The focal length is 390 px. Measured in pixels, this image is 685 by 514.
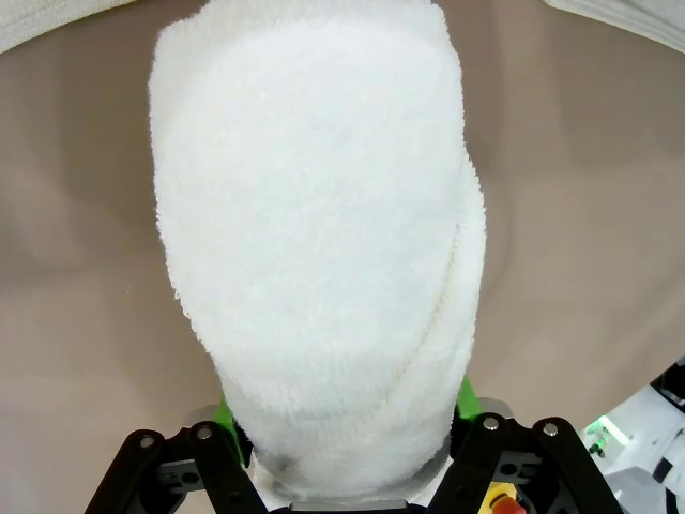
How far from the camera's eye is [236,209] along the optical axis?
7.2cm

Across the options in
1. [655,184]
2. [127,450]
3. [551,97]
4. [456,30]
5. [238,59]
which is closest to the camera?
[238,59]

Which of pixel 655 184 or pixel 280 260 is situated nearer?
pixel 280 260

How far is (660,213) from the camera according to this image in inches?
8.49

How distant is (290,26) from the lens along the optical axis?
62mm

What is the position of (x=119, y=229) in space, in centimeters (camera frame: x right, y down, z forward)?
(-8.2, -1.2, 12.7)

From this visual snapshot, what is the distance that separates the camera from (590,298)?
21.1 centimetres

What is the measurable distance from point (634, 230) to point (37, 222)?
32.5 cm

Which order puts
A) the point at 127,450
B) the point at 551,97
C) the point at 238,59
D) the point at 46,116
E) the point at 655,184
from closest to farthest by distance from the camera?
1. the point at 238,59
2. the point at 127,450
3. the point at 46,116
4. the point at 551,97
5. the point at 655,184

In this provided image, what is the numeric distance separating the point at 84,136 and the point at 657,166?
32.5 centimetres

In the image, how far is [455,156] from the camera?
83mm

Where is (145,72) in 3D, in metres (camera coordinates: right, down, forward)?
(-0.069, -0.067, 0.113)

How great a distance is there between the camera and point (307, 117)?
0.067 m

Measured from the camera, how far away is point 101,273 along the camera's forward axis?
5.06 inches

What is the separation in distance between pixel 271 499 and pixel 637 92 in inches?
11.15

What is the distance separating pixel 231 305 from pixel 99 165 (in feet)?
0.283

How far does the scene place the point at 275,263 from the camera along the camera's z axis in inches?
2.94

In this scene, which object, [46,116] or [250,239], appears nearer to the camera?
[250,239]

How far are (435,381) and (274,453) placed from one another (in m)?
0.047

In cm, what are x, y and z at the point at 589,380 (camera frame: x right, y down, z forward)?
(18.7, 8.9, 24.2)

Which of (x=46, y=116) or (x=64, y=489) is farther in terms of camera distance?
(x=64, y=489)

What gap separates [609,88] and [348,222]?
20.0 cm

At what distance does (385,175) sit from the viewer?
7.3 centimetres
